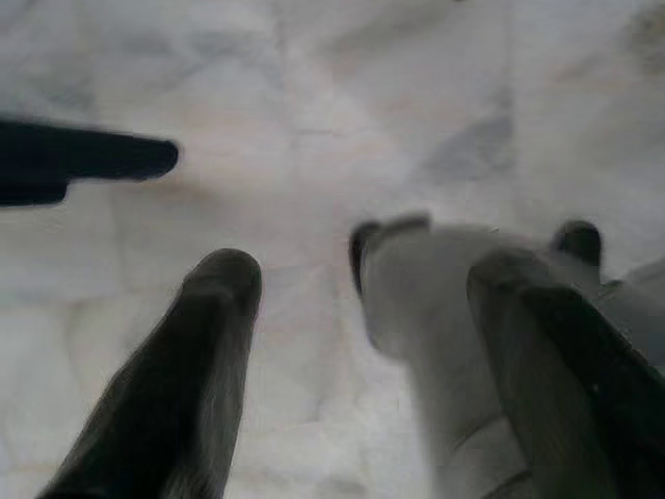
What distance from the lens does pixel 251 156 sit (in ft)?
1.923

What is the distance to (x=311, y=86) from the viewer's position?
0.574m

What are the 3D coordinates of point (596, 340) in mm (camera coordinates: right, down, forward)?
(41, 14, 66)

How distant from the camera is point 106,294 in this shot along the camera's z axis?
0.631 meters

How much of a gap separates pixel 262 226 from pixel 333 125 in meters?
0.173

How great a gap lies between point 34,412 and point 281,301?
44.9 cm

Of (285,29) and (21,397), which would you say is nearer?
(285,29)

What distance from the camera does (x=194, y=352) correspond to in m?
0.062

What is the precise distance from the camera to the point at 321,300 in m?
0.609

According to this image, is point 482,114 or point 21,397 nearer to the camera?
point 482,114

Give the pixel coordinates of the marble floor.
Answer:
(344, 103)

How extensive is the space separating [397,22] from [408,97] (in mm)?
98

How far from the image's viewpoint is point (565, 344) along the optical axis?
0.217 ft

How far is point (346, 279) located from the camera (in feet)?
2.004

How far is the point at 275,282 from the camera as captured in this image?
23.94 inches

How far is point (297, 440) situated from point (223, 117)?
0.483 meters

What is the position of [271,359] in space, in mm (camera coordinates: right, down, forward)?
(-92, 156, 613)

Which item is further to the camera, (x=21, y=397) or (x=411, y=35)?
(x=21, y=397)
